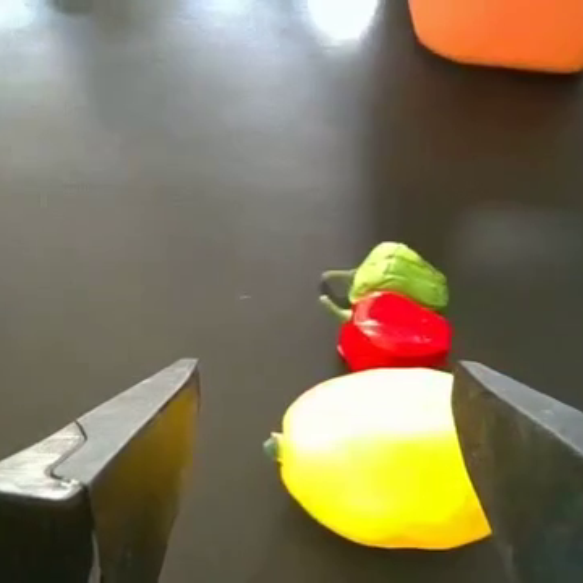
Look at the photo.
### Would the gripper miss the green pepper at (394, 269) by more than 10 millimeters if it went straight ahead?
yes

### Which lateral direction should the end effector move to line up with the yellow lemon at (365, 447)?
right

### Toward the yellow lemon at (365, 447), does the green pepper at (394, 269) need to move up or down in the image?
down

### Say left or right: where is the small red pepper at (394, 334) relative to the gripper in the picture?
right

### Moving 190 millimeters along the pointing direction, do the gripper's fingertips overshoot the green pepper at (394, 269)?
yes

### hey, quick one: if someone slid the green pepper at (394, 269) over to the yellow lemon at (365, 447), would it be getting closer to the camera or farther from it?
closer

